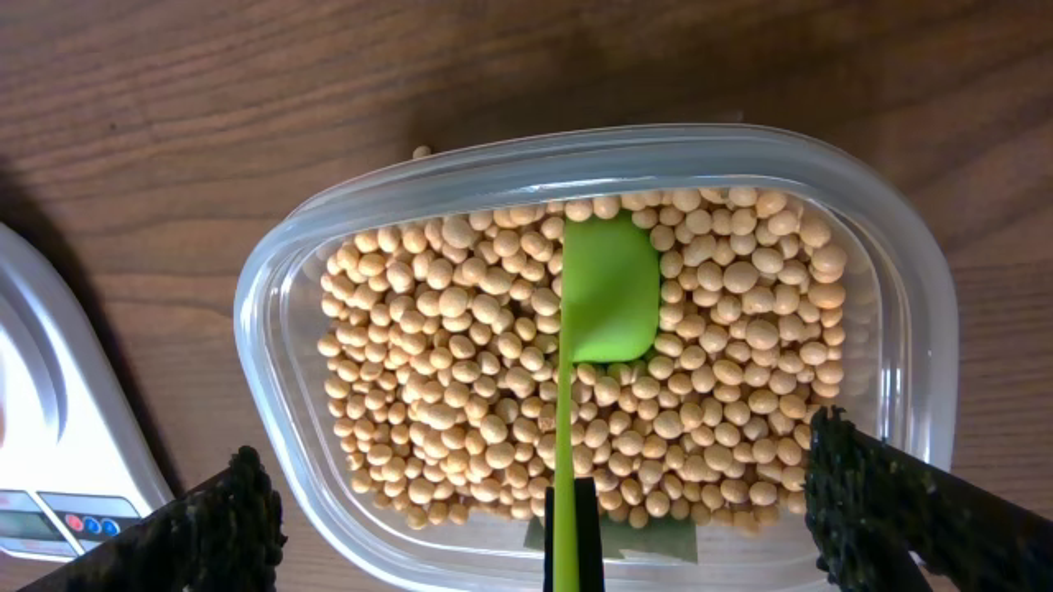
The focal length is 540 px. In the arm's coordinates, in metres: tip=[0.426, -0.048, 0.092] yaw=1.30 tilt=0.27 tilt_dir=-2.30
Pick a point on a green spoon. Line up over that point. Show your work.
Green spoon: pixel (609, 328)
Going straight down, the gripper lands at: (569, 367)
Error right in the picture ≈ 0.010 m
Error up in the picture ≈ 0.013 m
Picture right, in the arm's axes = (cos(yaw), sin(yaw)) = (cos(1.30), sin(1.30)) = (0.267, 0.964)
Picture up, in the arm's axes = (-sin(yaw), cos(yaw)) = (-0.964, 0.267)
Move = error right × picture right + error up × picture up = 0.010 × (0.267, 0.964) + 0.013 × (-0.964, 0.267) = (-0.010, 0.013) m
Goal = tip + move = (0.426, -0.048) + (-0.010, 0.013) = (0.416, -0.035) m
Distance to move = √((-0.010)² + 0.013²) = 0.016 m
Lined up to begin with (within 0.02 m)? 0.016 < 0.02, so yes
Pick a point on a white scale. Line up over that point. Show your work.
White scale: pixel (83, 482)
Going straight down, the gripper lands at: (569, 367)
Error right in the picture ≈ -0.254 m
Error up in the picture ≈ -0.112 m
Picture right, in the arm's axes = (cos(yaw), sin(yaw)) = (cos(1.30), sin(1.30)) = (0.267, 0.964)
Picture up, in the arm's axes = (-sin(yaw), cos(yaw)) = (-0.964, 0.267)
Move = error right × picture right + error up × picture up = -0.254 × (0.267, 0.964) + (-0.112) × (-0.964, 0.267) = (0.040, -0.275) m
Goal = tip + move = (0.426, -0.048) + (0.040, -0.275) = (0.466, -0.323) m
Distance to move = √(0.040² + (-0.275)²) = 0.278 m
Lined up to begin with (within 0.02 m)? 0.278 ≥ 0.02, so no
